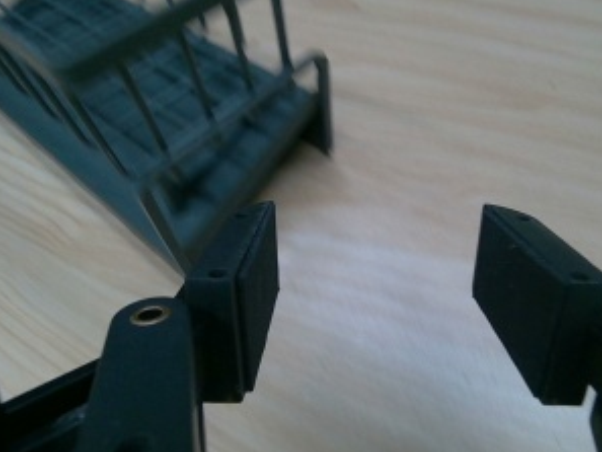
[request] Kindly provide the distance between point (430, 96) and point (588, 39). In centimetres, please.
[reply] ~11.4 centimeters
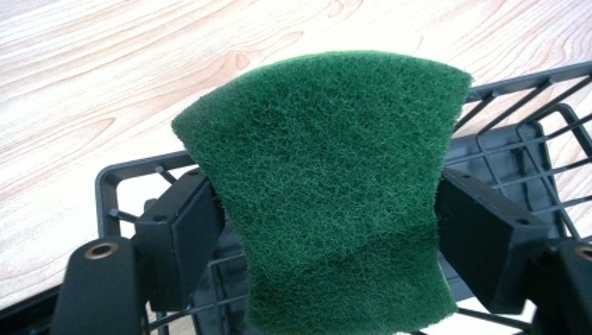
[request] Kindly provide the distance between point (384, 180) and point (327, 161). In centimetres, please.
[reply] ~1.6 centimeters
